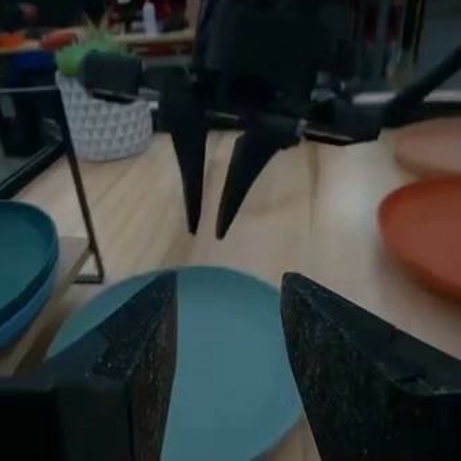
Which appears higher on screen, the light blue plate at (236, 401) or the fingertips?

the fingertips

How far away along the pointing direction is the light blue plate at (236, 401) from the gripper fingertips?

~13.2 centimeters

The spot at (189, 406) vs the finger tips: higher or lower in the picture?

lower

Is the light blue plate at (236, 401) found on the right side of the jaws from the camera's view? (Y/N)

Y

